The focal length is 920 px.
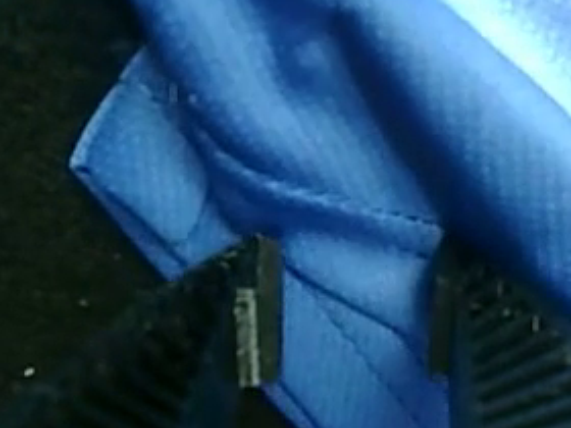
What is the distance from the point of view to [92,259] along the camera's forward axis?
5.26 inches

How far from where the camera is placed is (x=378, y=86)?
114 millimetres

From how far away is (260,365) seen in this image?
0.123 m

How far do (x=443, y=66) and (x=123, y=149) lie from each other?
4.5cm

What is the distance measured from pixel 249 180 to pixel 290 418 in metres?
0.037

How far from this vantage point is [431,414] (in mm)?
136

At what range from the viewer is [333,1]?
0.357 feet

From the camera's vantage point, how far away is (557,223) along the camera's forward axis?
117mm

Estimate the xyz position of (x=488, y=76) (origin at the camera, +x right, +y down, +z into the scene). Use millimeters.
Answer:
(25, -17, 112)

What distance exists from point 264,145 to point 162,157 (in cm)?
1.5

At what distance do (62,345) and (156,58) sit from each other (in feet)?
0.153

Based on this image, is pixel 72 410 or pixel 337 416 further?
pixel 337 416

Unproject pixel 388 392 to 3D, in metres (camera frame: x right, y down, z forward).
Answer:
(0.015, 0.025, 0.135)

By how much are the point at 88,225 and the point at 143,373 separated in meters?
0.033

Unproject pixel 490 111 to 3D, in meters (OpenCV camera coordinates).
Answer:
(0.025, -0.013, 0.112)

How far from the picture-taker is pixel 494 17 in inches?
4.55

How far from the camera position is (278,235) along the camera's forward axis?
5.05 inches

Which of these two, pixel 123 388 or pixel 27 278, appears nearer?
pixel 123 388

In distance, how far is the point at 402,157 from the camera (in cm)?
12.0

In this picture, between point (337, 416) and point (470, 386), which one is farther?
point (337, 416)
